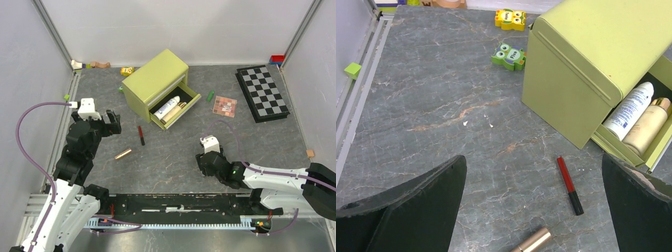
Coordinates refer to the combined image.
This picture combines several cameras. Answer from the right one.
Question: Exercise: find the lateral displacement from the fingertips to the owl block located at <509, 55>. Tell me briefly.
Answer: 5.3 centimetres left or so.

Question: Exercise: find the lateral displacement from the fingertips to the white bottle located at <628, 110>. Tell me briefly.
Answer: 16.5 centimetres right or so.

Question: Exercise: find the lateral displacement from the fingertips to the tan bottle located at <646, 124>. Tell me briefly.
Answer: 19.8 centimetres right or so.

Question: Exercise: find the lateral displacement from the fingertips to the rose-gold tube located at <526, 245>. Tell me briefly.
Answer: 1.2 centimetres left or so.

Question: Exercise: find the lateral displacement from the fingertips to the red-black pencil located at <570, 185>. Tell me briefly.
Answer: 5.8 centimetres right or so.

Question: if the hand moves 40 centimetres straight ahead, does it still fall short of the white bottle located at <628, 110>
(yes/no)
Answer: No

